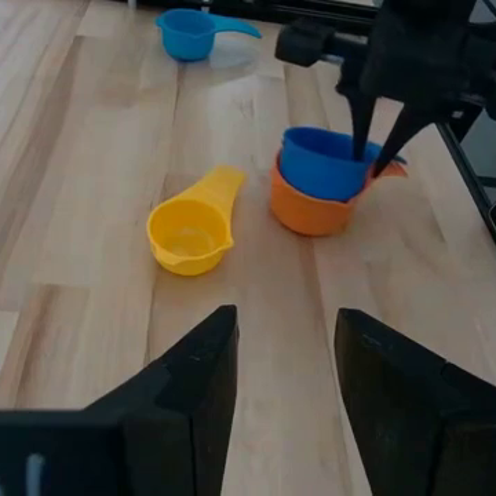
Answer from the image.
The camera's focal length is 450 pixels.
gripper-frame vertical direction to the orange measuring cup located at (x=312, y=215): down
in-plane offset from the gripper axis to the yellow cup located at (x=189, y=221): left by 6.5cm and down by 5.1cm
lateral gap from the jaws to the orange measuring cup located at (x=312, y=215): right by 4.1cm
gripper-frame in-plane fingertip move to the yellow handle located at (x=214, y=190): left by 4.5cm and down by 2.8cm
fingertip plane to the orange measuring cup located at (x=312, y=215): 28.2cm
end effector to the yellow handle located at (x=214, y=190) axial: 28.7cm
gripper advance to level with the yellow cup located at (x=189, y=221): 27.2cm
